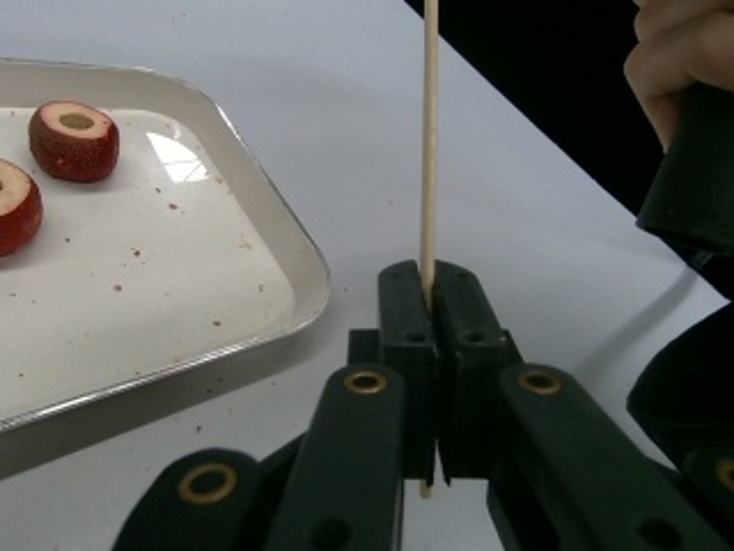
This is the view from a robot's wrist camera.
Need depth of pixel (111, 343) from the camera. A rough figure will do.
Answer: roughly 16 cm
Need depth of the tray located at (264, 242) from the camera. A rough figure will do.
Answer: roughly 21 cm
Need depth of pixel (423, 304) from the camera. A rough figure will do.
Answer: roughly 9 cm
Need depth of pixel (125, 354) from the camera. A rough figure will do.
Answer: roughly 15 cm
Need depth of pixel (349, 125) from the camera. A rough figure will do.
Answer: roughly 32 cm
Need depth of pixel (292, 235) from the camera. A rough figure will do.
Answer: roughly 20 cm
